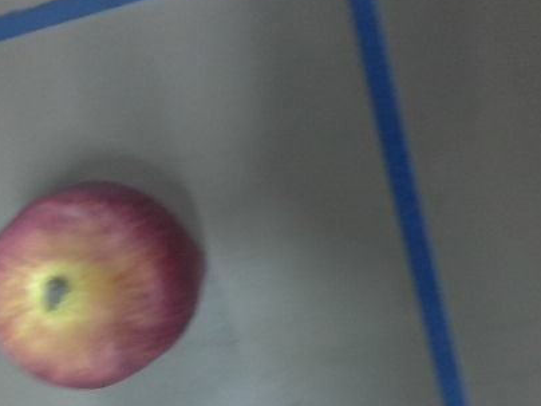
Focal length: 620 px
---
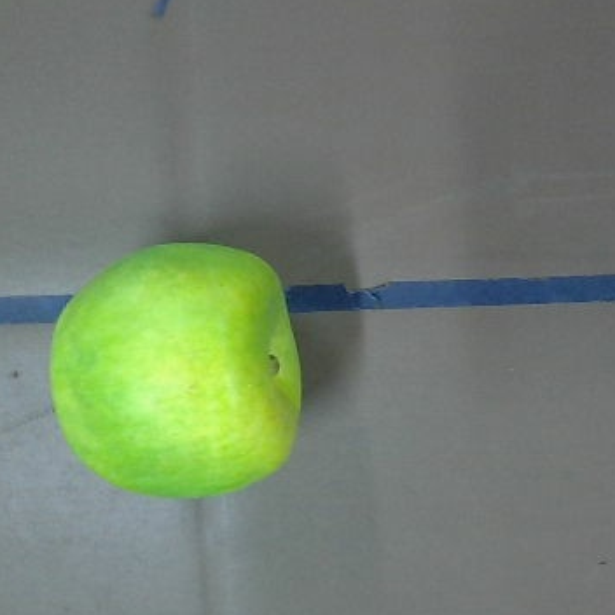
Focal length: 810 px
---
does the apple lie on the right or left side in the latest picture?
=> left
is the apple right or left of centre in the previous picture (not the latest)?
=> left
